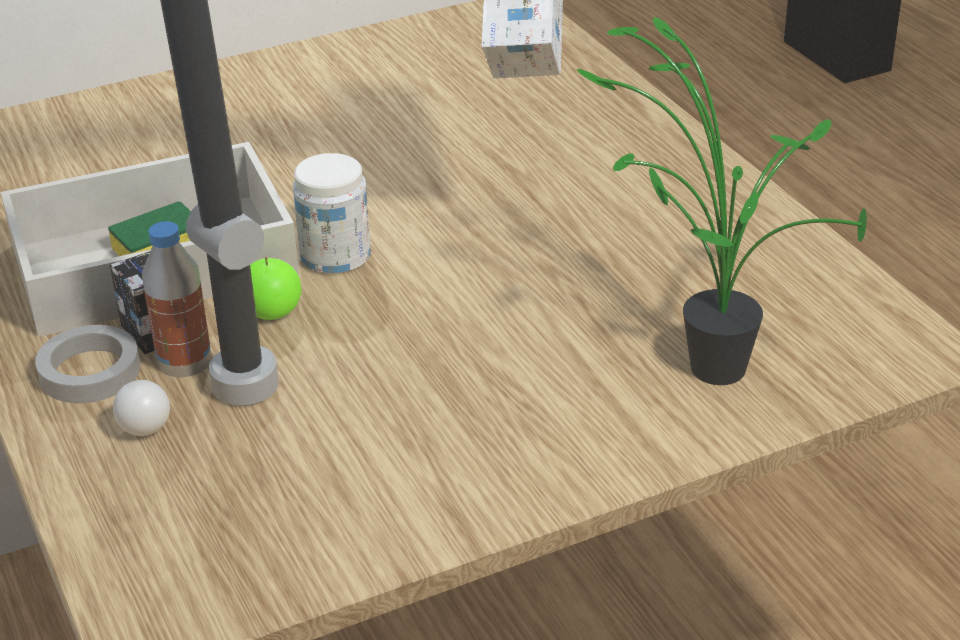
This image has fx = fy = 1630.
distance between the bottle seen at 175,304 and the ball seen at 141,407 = 0.12 metres
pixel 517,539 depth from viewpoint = 1.52 metres
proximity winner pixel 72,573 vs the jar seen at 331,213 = pixel 72,573
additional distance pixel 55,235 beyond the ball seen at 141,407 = 0.33 metres
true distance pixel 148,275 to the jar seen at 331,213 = 0.25 metres
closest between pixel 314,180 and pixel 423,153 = pixel 314,180
